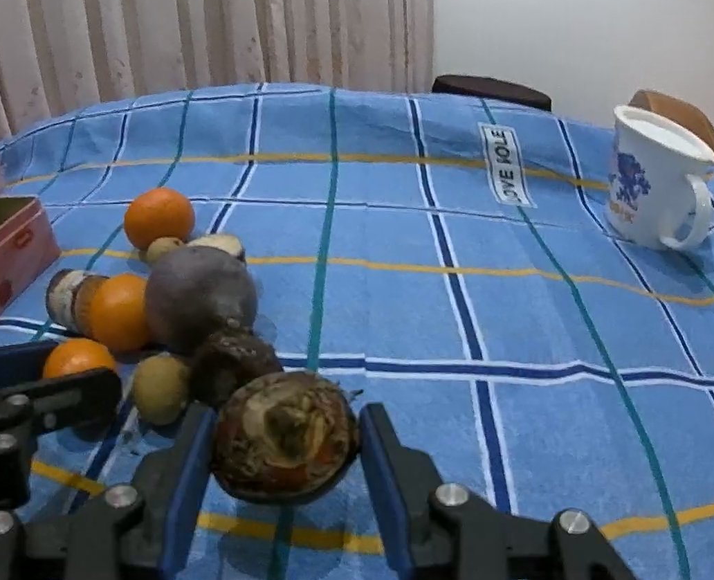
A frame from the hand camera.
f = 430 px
Q1. i need the depth for the spot at pixel (542, 503)
Measure in centimetres.
A1. 12.9cm

Q2. If I'm looking through this camera, how far away is the spot at pixel (3, 205)? Measure in centimetres.
A2. 24.1cm

Q3. Compute the norm of the vector from the spot at pixel (277, 246) to the spot at pixel (144, 399). Measure in centimetres.
A3. 14.0cm

Q4. Measure how far the spot at pixel (3, 205) and the spot at pixel (542, 503) are from each other. Measure in centimetres.
A4. 38.9cm

Q5. Tell me how far into the scene the spot at pixel (501, 280) sits, measured from the camera. Measure in centimetres.
A5. 23.9cm

Q6. Need depth of the spot at pixel (372, 45) from the camera. Measure in centimetres.
A6. 187.8cm

Q7. How much distance separates the camera from the spot at pixel (530, 235)? Measure in centimetres.
A7. 28.8cm

Q8. Estimate depth: the spot at pixel (277, 246). Measure in centimetres.
A8. 26.1cm

